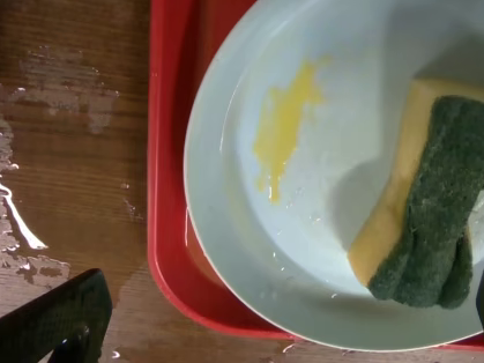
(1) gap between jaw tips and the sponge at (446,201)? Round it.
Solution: approx. 3 inches
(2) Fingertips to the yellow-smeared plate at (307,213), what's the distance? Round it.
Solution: approx. 3 inches
